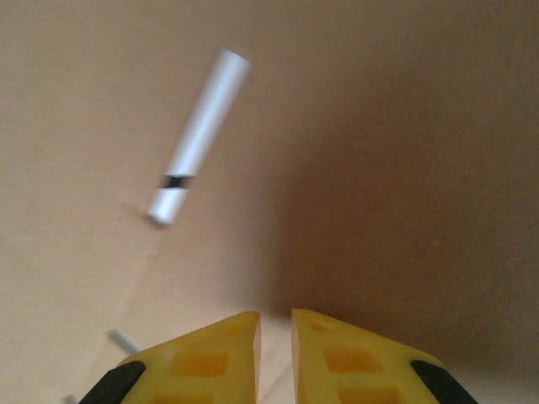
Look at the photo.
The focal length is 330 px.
**Question:** what's the in-plane offset to the cardboard at x=362, y=126 from the tool tip's line
Reply in plain English.
**Answer:** 2.1 centimetres to the right and 5.3 centimetres up, then it's aligned.

**Question:** How far into the scene is the cardboard at x=362, y=126, counting from the camera? Tell me briefly.
**Answer:** Estimated at 8.2 centimetres.

